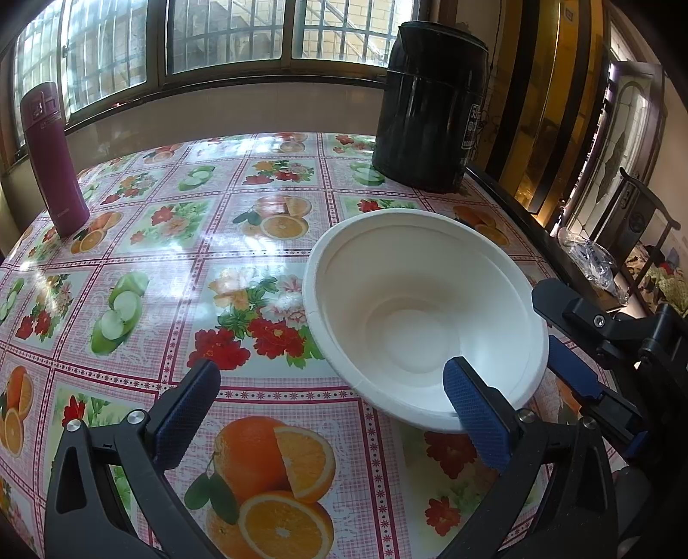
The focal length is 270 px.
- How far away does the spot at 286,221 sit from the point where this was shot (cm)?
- ~25.9 cm
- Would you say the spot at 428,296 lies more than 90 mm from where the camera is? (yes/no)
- yes
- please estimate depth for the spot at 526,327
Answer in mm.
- ~134 mm
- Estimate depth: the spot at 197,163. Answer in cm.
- ~36.4 cm
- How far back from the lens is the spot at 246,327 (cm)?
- ~17.0 cm
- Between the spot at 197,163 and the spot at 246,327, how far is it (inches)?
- ~13.3 in
